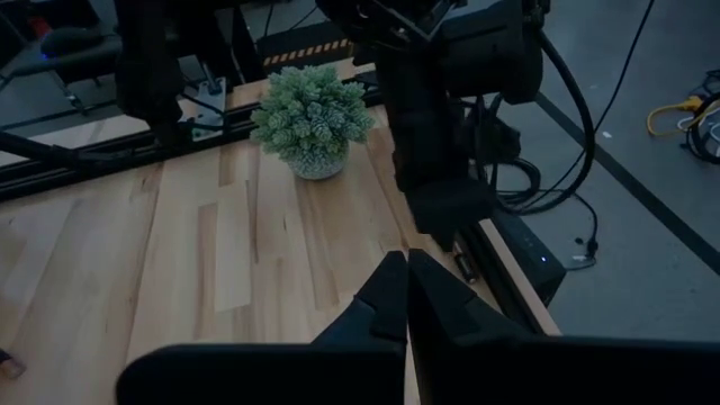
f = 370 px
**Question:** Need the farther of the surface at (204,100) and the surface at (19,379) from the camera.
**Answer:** the surface at (204,100)

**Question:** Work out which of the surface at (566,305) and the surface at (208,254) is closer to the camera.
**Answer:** the surface at (208,254)

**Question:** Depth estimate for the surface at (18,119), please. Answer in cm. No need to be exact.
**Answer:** 234cm

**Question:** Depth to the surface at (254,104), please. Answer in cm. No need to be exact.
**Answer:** 65cm

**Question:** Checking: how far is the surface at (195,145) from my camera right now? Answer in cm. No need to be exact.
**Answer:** 59cm

